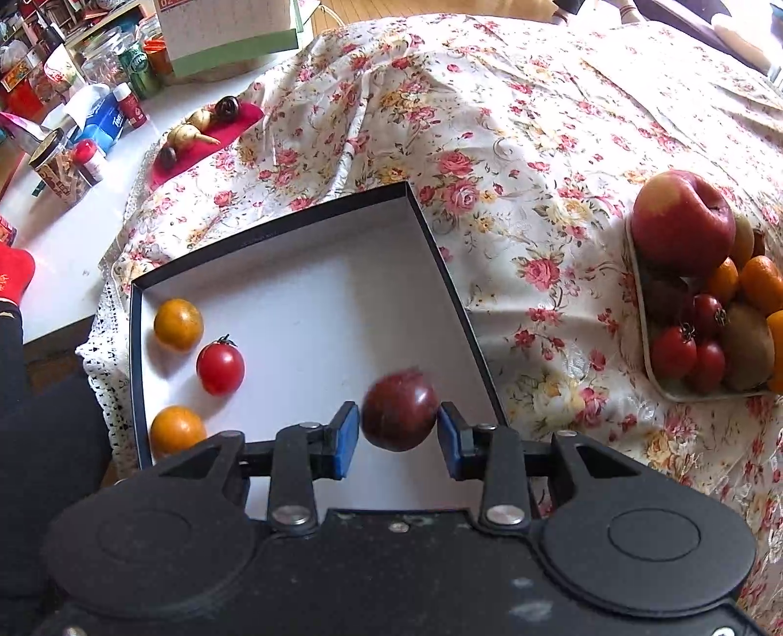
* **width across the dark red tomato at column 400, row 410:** 1.1 inches
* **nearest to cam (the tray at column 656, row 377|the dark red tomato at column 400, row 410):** the dark red tomato
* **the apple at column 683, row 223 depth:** 6.3 inches
